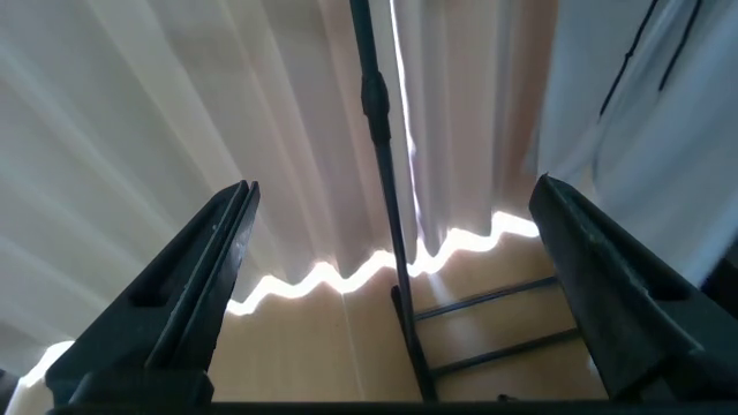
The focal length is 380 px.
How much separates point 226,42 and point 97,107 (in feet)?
0.905

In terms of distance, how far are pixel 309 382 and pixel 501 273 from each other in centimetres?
63.5

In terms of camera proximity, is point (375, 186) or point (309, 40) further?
point (375, 186)

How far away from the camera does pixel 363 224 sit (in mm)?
1111

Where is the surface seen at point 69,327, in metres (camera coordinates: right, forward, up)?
(-0.927, 1.197, -0.384)

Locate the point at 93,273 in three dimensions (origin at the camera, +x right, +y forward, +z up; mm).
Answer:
(-727, 1024, -181)

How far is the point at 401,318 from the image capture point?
1086mm

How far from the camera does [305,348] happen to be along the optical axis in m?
1.103

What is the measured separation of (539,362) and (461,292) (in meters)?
0.267

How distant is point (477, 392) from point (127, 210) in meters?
0.957

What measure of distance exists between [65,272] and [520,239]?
1.308m

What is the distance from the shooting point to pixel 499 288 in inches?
43.35

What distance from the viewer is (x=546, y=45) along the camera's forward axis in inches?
30.60

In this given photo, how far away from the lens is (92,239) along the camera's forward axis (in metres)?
0.932

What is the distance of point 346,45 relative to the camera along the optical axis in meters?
0.726

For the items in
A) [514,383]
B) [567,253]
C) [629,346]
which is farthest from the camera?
[514,383]

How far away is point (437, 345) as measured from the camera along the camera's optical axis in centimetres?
103.1

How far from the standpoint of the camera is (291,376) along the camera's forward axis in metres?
1.058

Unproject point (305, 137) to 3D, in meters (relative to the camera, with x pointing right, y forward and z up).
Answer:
(-0.126, 0.832, 0.152)

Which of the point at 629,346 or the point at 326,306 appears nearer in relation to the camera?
the point at 629,346

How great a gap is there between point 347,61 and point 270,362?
85.0cm

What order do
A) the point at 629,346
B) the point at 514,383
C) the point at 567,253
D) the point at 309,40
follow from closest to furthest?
the point at 629,346
the point at 567,253
the point at 309,40
the point at 514,383
